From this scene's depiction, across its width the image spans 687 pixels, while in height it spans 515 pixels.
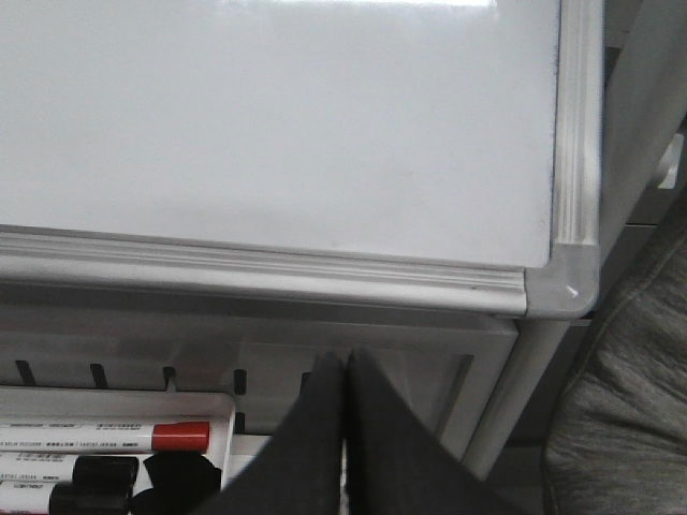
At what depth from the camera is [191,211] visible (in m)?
0.203

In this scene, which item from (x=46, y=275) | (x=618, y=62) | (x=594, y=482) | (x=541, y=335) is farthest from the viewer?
(x=594, y=482)

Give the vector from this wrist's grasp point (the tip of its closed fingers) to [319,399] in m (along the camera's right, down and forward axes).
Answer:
(-0.006, -0.005, -0.027)

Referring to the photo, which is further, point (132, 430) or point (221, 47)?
point (132, 430)

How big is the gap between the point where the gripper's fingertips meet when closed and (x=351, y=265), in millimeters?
93

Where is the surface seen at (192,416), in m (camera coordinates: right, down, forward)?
(-0.094, 0.103, 0.321)

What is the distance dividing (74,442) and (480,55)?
0.952 ft

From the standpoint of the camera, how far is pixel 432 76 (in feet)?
0.713

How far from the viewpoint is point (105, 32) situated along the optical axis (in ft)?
0.671

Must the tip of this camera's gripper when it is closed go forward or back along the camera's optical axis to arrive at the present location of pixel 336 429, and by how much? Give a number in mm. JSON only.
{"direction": "back", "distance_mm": 35}

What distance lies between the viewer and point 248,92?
0.686 ft

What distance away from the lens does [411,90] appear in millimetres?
216

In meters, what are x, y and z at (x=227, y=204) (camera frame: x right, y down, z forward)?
(-0.047, -0.016, 0.205)

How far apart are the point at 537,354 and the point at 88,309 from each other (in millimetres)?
217

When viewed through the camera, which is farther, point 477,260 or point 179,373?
point 179,373

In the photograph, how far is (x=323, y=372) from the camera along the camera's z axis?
3.98 inches

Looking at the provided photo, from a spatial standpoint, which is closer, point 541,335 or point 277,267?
point 277,267

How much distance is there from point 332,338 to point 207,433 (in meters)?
0.110

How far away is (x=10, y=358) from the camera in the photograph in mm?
293

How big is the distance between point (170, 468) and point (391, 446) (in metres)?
0.264

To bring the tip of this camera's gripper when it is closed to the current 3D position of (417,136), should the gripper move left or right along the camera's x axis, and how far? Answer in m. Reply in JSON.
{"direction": "right", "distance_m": 0.028}

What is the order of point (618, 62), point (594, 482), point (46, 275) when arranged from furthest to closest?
point (594, 482) > point (618, 62) > point (46, 275)

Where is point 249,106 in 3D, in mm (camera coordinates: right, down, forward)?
(-39, -55, 209)

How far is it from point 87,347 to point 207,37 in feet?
0.593

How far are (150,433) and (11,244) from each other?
0.156 metres

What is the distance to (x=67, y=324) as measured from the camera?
0.261 meters

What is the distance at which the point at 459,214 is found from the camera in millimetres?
213
